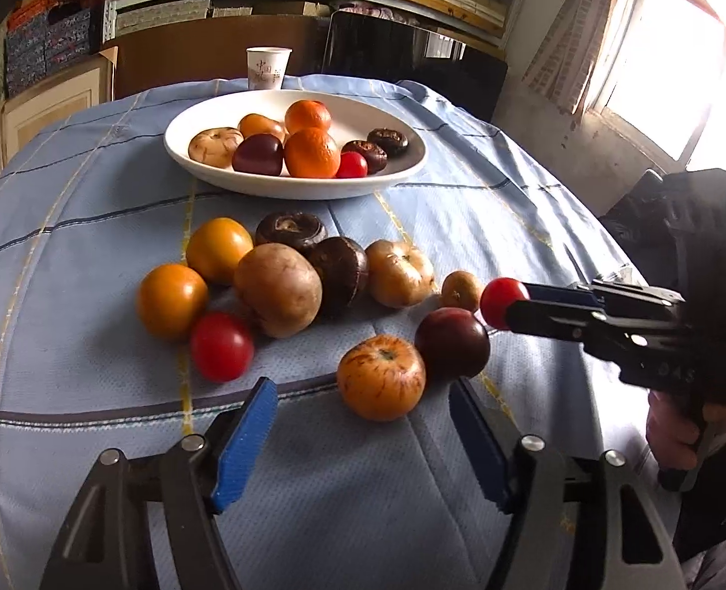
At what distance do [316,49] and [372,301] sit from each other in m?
1.270

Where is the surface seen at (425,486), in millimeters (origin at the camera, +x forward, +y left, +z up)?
(114, -27, -84)

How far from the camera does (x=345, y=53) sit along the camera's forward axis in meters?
0.946

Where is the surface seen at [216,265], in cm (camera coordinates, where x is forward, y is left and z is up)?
(14.3, 7.4, 1.6)

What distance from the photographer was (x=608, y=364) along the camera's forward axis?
18.8 centimetres

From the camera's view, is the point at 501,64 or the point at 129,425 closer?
the point at 129,425

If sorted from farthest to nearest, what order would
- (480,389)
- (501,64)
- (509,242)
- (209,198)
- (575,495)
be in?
1. (501,64)
2. (509,242)
3. (209,198)
4. (480,389)
5. (575,495)

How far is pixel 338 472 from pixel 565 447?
129mm

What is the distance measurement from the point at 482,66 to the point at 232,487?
5.603 ft

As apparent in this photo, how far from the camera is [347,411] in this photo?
13.4 centimetres

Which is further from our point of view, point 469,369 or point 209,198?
point 209,198

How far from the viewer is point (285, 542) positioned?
0.088 meters

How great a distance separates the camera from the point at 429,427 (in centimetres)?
13.5

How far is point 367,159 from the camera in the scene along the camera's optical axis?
0.243 m

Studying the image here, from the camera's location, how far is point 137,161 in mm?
228

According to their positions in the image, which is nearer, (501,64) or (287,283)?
(287,283)

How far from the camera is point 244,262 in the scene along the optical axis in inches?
4.99

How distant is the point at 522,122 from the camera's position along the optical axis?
1.291 metres

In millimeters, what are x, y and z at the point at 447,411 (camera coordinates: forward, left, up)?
(142, -43, -58)

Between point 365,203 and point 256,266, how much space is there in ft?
0.462

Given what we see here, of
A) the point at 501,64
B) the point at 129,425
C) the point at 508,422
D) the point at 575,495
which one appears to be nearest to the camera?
the point at 575,495

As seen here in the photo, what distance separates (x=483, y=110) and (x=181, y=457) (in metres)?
1.760

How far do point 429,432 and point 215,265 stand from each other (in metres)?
0.133
